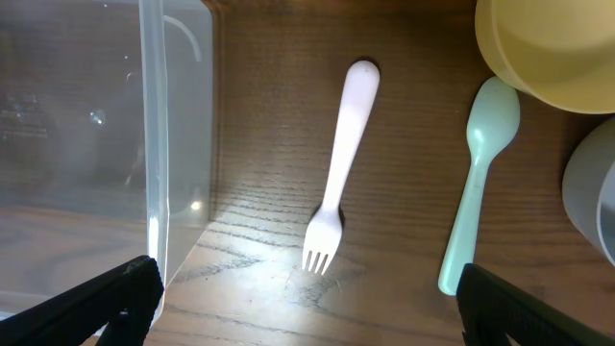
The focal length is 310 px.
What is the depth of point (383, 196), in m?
0.225
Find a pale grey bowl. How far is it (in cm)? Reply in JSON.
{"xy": [594, 192], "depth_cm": 17.5}
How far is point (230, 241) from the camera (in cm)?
24.2
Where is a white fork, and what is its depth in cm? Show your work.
Pixel: (338, 164)
Edges: (314, 272), (367, 60)
Size in the image = sqrt((367 - 314)^2 + (272 - 60)^2) = 219 px
Physical size: about 15.9 cm
Distance = focal length * physical size / size in the image = 310 * 15.9 / 219 = 22.5 cm
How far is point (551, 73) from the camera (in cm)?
19.7
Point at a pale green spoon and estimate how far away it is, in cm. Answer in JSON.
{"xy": [478, 183], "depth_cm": 21.5}
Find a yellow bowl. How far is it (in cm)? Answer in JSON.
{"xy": [548, 48], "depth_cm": 19.6}
